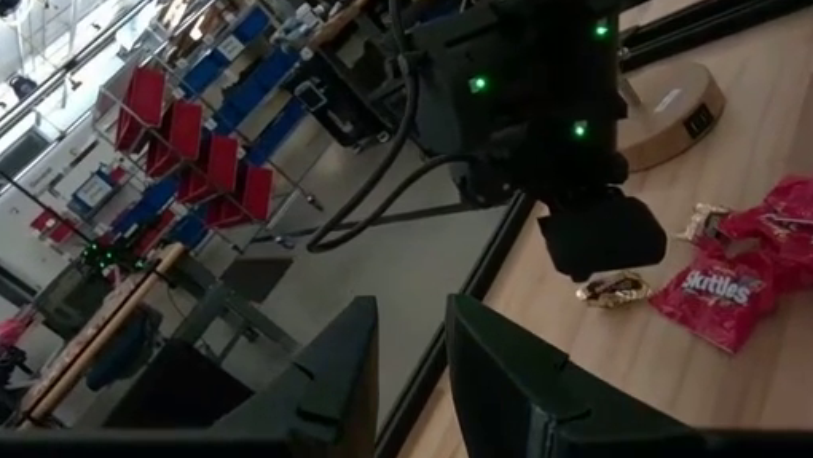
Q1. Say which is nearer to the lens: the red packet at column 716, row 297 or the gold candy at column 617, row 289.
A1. the red packet

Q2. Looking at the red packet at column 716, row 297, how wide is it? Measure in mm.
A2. approx. 67 mm

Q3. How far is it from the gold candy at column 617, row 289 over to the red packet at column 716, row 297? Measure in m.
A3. approx. 0.084 m

